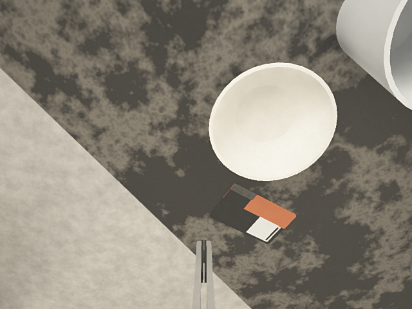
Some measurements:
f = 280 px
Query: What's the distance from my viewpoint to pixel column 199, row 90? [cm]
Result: 25.5
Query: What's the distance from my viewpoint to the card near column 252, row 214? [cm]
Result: 32.3
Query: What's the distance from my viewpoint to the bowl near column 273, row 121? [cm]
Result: 26.6
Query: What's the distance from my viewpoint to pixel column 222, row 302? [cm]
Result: 159.2
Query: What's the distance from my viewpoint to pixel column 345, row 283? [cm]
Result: 38.2
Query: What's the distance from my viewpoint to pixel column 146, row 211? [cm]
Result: 127.7
